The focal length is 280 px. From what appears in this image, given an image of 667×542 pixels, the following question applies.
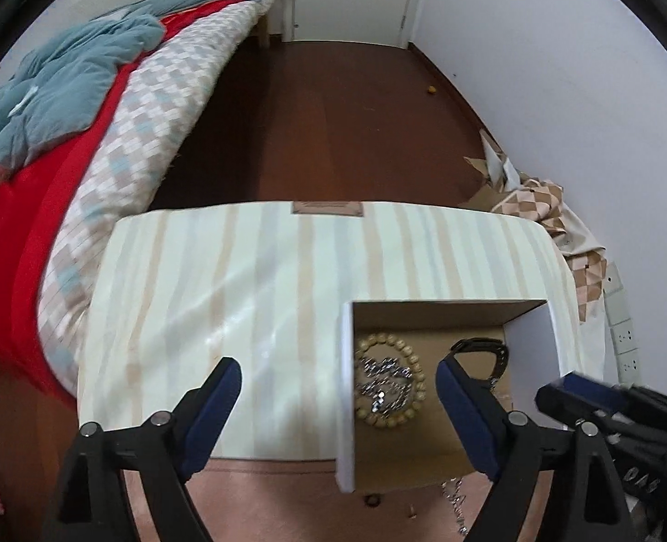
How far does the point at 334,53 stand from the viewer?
1.419m

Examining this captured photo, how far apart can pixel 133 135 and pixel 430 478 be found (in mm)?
529

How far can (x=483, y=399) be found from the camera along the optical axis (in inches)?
3.02

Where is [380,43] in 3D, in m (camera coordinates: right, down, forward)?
(0.345, -1.710, 1.574)

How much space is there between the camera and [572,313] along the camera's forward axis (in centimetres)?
25.6

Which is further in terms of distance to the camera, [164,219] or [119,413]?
[164,219]

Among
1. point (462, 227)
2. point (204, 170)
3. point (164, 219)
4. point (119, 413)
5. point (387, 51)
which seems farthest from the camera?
point (387, 51)

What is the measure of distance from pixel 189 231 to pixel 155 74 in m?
0.434

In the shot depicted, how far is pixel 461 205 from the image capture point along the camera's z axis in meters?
0.780

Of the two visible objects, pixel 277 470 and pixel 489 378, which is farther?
pixel 489 378

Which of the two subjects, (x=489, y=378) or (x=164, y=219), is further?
(x=164, y=219)

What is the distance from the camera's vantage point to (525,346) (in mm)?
202

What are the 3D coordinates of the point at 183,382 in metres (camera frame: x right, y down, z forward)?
(-0.126, 0.091, 0.196)

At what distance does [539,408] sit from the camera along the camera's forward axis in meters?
0.125

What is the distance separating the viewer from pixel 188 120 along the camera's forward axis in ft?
1.313

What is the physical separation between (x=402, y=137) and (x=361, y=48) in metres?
1.115

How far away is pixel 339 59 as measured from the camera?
1367 millimetres

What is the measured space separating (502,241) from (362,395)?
0.235 m

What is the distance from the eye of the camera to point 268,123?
3.309 feet

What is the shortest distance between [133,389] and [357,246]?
249mm

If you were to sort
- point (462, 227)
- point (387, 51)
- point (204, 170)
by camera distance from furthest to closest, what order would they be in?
point (387, 51) → point (204, 170) → point (462, 227)

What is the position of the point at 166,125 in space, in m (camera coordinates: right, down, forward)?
(-0.268, -0.236, 0.349)

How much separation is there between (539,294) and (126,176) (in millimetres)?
542
